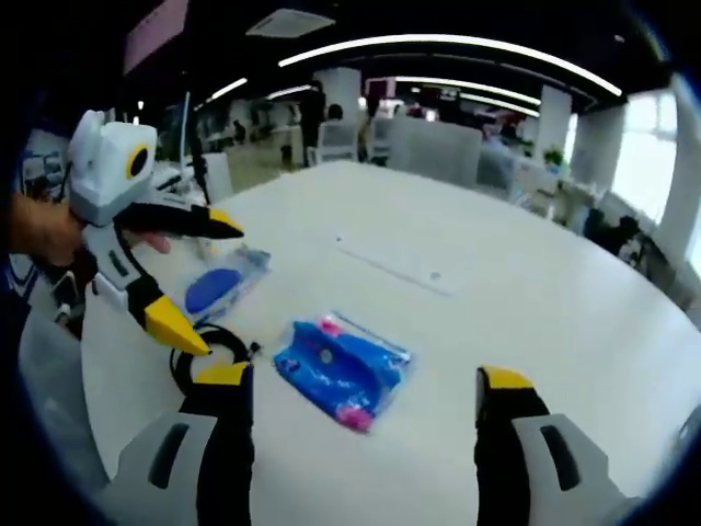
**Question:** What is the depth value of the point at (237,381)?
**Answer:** Somewhere near 3.2 inches.

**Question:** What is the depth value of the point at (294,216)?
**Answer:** Somewhere near 21.5 inches.

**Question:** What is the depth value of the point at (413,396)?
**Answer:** Somewhere near 8.5 inches.

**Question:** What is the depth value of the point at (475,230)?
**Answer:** Somewhere near 20.1 inches.

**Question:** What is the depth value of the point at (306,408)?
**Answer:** Somewhere near 8.0 inches.

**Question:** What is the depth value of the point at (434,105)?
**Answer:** Somewhere near 100.7 inches.

